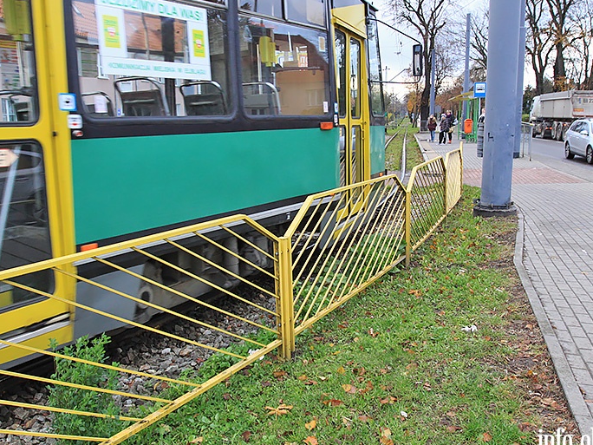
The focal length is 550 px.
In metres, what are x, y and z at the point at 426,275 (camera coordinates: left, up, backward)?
(-1.44, -0.58, -6.16)

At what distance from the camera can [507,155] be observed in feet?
29.6

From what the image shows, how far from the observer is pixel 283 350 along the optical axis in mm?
4160

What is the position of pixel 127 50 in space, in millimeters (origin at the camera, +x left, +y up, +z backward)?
(1203, 1219, -3902)

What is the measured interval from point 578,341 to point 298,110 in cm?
338

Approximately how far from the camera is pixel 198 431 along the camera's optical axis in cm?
326

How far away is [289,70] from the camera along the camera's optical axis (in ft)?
18.8

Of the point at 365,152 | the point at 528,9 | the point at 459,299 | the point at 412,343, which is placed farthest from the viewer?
the point at 528,9

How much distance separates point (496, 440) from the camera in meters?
3.10

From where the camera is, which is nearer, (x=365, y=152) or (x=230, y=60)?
(x=230, y=60)

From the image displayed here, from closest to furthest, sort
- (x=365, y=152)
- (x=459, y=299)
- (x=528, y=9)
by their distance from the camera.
(x=459, y=299) → (x=365, y=152) → (x=528, y=9)

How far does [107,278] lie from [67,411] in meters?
1.23

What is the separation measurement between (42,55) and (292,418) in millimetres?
2726

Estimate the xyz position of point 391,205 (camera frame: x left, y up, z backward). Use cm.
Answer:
(-106, 19, -620)

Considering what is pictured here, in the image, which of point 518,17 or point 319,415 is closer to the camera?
point 319,415

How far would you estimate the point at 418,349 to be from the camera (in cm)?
432

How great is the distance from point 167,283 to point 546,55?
5727cm

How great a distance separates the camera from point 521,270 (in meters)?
6.23

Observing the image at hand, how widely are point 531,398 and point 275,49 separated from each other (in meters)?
3.83

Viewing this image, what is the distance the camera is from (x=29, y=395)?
381 centimetres

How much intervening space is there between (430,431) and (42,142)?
292cm

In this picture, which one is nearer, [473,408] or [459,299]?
[473,408]

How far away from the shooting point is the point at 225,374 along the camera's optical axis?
3.63 metres
